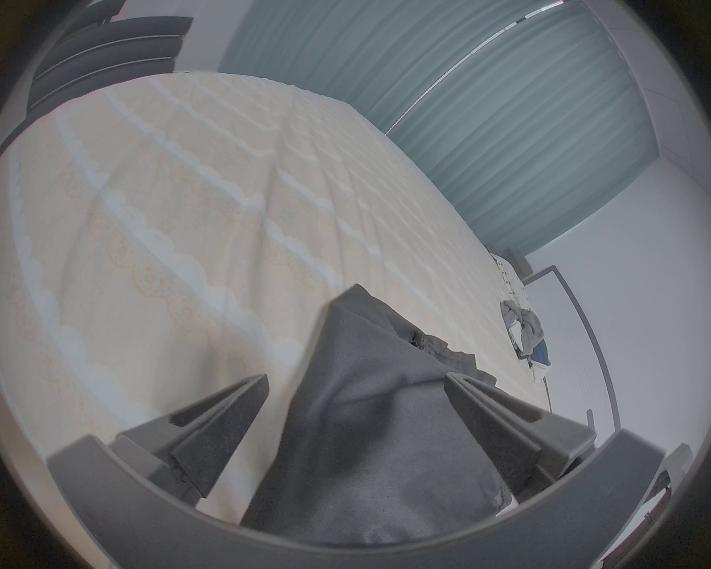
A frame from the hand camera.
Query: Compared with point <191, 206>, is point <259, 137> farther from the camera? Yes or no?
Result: yes
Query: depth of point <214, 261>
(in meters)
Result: 0.105
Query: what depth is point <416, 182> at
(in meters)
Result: 0.665
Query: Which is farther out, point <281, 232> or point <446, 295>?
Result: point <446, 295>
